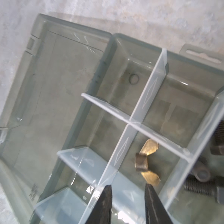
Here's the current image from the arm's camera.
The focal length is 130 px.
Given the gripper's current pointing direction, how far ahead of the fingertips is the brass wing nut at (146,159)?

Still 2.2 inches.

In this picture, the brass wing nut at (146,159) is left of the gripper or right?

Confirmed: right.

